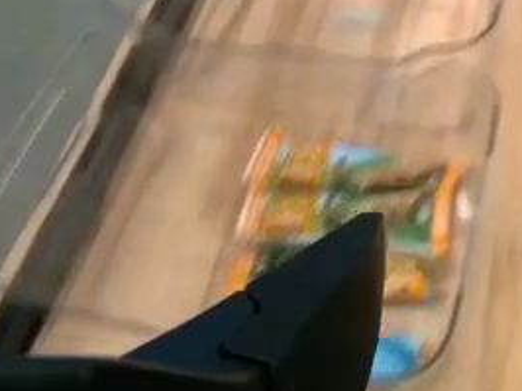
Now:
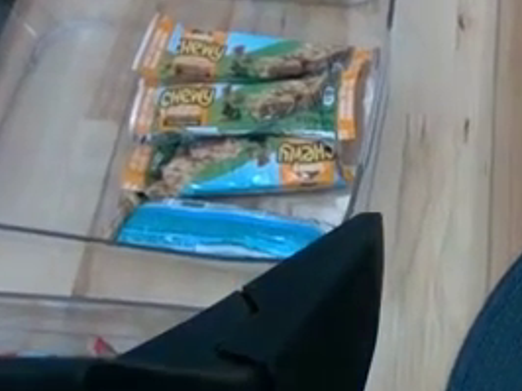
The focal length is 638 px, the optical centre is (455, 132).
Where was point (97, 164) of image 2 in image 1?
[204, 265]
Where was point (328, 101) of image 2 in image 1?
[423, 215]
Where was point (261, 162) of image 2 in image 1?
hidden
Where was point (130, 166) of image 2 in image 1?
[235, 267]
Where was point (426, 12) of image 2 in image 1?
[517, 131]
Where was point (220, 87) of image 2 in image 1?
[322, 198]
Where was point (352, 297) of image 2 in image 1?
on the gripper
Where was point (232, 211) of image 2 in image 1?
hidden
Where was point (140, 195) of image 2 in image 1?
hidden
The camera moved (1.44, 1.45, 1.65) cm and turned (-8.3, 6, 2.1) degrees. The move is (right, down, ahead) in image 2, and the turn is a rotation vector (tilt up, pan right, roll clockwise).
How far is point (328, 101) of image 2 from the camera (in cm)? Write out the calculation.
Same point in image 1: (423, 215)
Lens distortion: small
Corrected for the turn = (423, 215) rotated by (8.3, -6, -2.1) degrees = (357, 125)
Disparity in x = 357 − 328 = 29 px
Pixels from centre = 357 − 455 = -98 px
Depth = (focal length × move right − pixels from centre × move ahead) / disparity = (638 × 1.44 − (-98) × 1.65) / 29 = (918.72 − (-161.7)) / 29 = 1080.42 / 29 = 37.3 cm
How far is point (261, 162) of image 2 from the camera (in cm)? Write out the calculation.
Same point in image 1: hidden, so can't triangulate
Depth ≈ 36.3 cm
